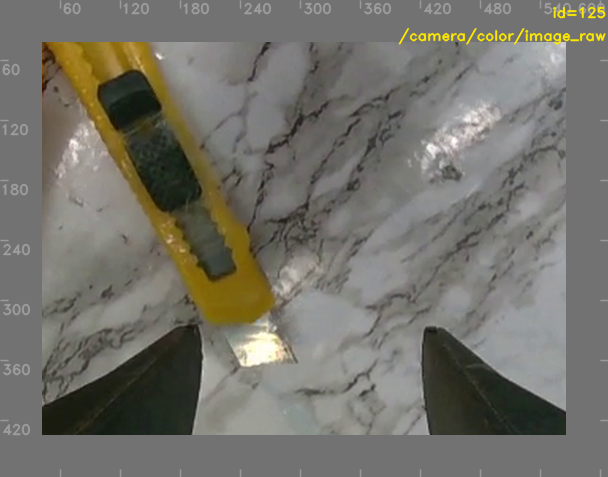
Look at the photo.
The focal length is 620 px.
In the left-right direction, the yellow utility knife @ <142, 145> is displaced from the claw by 4.8cm left.
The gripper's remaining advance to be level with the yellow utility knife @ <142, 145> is 5.6cm.
